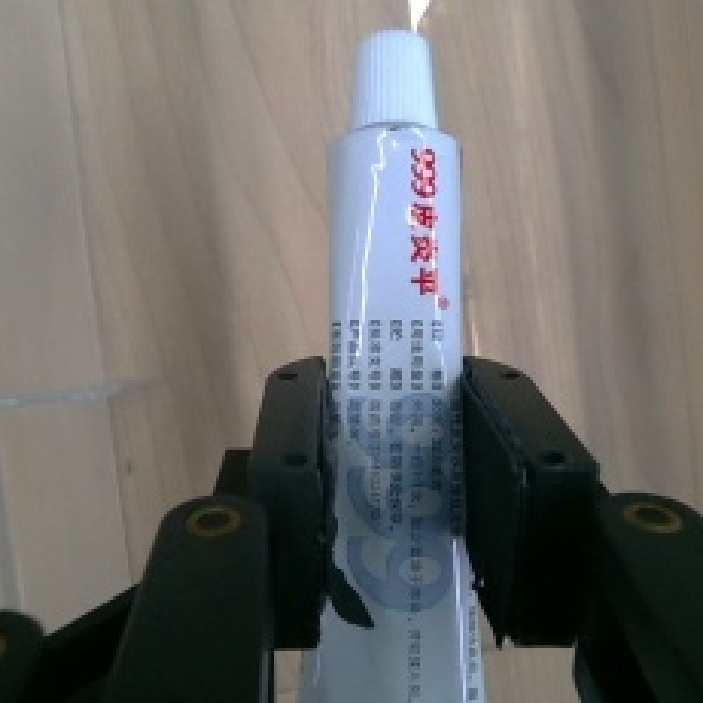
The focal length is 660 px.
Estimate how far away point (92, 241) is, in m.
0.179
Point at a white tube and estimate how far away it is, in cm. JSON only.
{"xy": [400, 378], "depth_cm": 9.9}
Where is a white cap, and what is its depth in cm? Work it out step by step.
Position in the image: (394, 77)
Edges: (354, 79), (433, 79)
Apparent span = 433 − 354 = 79 px
Actual span ≈ 1.4 cm
Distance = focal length × actual span / apparent span = 660 × 1.4 / 79 = 11.7 cm
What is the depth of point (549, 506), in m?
0.074
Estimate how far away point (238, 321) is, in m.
0.186
